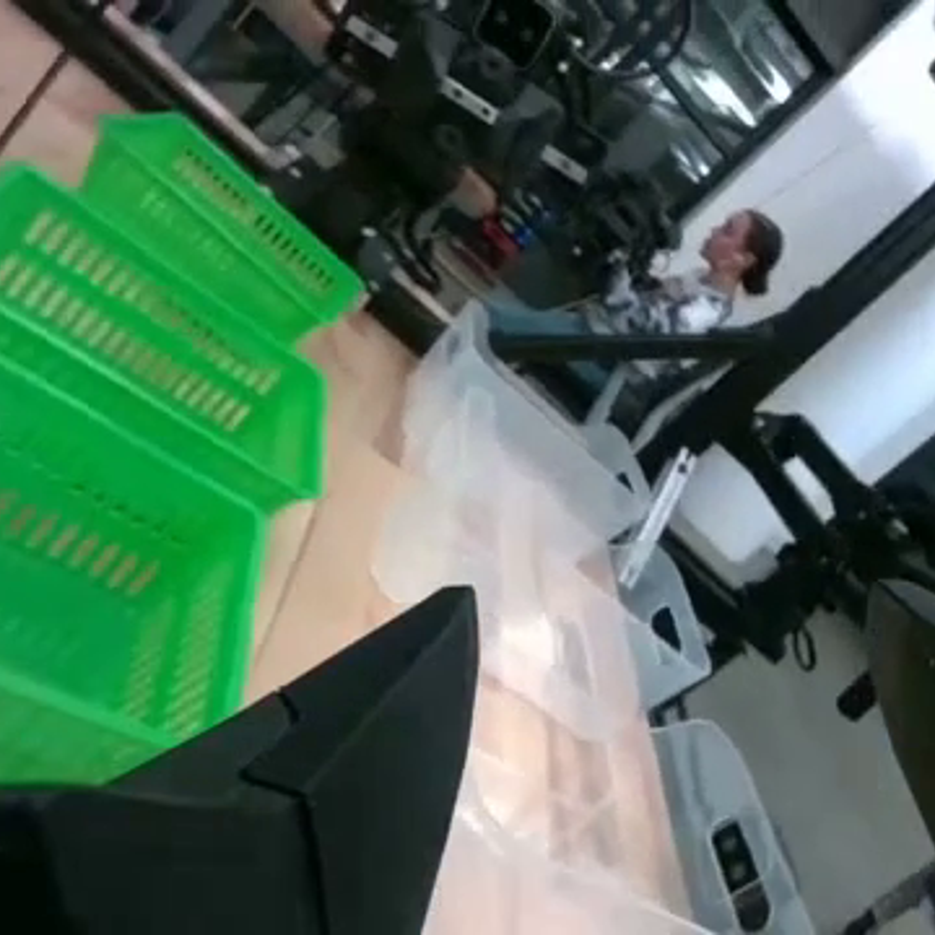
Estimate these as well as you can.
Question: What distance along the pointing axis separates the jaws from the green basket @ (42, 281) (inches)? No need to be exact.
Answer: Roughly 11 inches ahead of the tips.

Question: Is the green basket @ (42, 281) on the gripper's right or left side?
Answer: The green basket @ (42, 281)? left.

